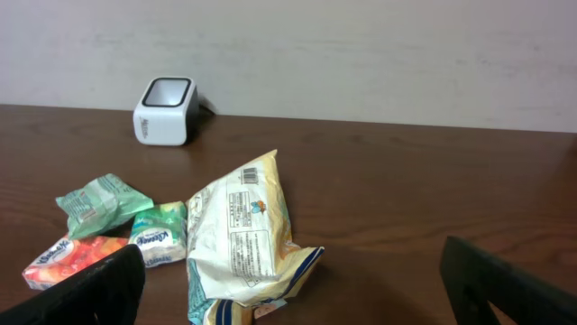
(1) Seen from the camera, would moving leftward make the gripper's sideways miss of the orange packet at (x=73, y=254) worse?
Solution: no
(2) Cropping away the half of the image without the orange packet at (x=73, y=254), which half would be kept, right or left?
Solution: left
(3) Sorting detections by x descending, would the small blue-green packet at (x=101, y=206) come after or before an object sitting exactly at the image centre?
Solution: after
